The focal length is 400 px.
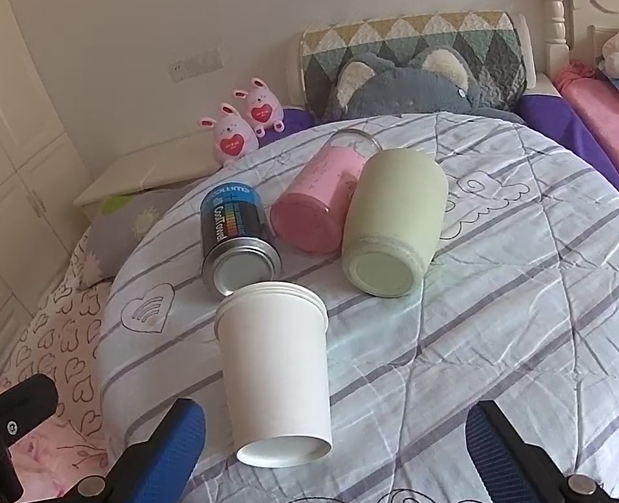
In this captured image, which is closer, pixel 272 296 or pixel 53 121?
pixel 272 296

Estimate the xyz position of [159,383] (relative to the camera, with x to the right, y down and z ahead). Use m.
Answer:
(-0.118, 0.099, 0.283)

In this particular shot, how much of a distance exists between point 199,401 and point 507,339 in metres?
0.21

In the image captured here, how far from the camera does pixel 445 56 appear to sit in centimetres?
93.2

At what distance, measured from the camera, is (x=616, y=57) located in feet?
2.50

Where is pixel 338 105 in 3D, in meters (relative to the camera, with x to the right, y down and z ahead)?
(0.077, -0.411, 1.065)

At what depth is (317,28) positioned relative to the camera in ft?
3.91

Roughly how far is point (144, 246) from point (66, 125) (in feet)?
6.13

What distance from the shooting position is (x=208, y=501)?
0.675ft

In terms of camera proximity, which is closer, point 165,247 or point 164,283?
point 164,283

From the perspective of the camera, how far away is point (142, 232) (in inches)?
46.89

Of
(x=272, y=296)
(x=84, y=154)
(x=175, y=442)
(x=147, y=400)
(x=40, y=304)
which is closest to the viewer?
(x=175, y=442)

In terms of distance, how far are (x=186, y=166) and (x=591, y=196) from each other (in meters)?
1.32

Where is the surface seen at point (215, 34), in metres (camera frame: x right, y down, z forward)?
(-0.364, -0.835, 1.331)

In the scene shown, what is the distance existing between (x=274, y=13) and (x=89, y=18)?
890mm

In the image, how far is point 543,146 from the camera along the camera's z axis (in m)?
0.41

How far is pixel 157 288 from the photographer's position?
0.38 meters

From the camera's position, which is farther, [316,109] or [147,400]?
[316,109]

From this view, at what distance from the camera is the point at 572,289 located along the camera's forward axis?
24.0cm

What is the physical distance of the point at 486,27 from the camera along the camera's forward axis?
3.067 ft

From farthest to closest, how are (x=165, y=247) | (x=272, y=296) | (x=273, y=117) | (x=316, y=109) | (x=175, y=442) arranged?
(x=316, y=109)
(x=273, y=117)
(x=165, y=247)
(x=272, y=296)
(x=175, y=442)

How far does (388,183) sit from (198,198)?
30.7cm

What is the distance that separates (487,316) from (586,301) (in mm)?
77
